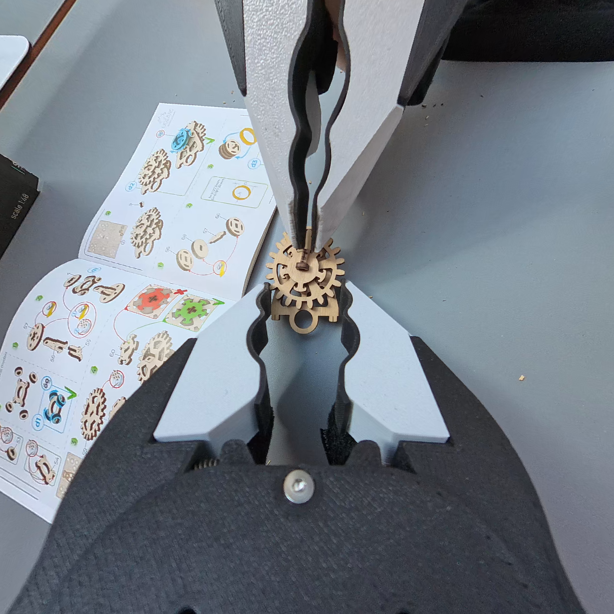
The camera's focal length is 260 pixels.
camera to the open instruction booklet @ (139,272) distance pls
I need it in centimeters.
18.4 centimeters or so.
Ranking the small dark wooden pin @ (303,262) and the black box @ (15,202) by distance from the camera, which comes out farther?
the black box
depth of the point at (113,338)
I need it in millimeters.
Looks like 154 millimeters.
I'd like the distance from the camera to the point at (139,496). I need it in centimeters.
Its depth is about 5.2 centimeters.
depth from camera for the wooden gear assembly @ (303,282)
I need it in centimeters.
Looks like 13.8 centimeters.
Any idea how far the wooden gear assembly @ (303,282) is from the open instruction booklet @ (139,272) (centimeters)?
About 12.7 centimeters.
